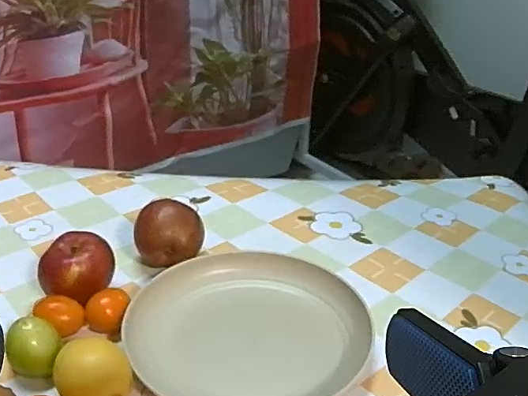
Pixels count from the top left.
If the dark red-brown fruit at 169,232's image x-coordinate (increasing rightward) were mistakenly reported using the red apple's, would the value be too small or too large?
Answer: Too small
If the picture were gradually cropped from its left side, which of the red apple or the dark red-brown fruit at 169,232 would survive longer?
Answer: The dark red-brown fruit
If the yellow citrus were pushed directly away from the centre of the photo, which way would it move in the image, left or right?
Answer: Left
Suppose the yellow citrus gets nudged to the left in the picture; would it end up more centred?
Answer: No
